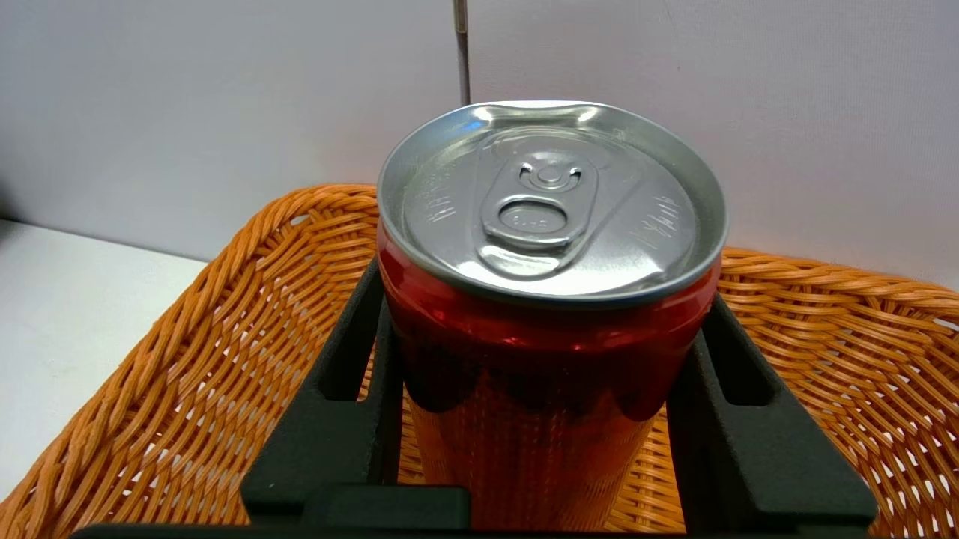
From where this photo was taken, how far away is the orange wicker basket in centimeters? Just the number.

16.8

